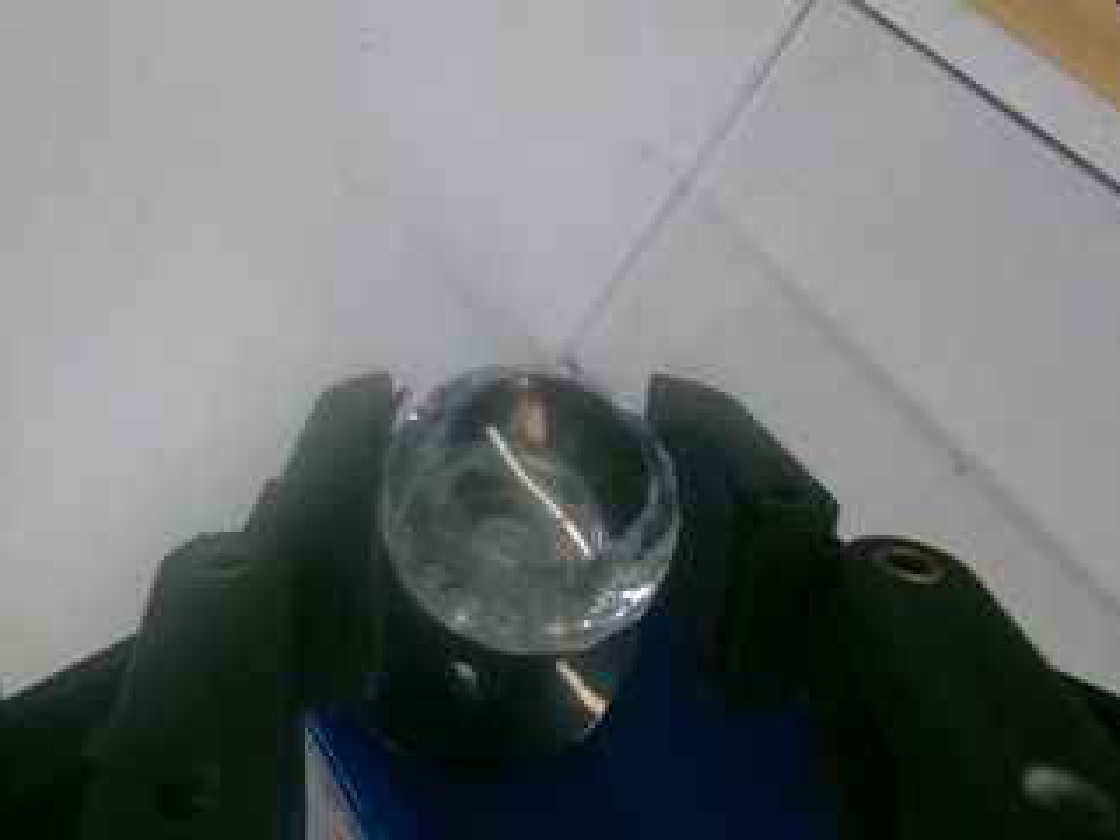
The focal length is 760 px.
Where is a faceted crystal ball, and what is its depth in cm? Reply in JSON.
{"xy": [526, 495], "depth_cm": 8.6}
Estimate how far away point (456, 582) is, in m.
0.084
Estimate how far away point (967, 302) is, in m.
0.204
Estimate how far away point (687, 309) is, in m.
0.197
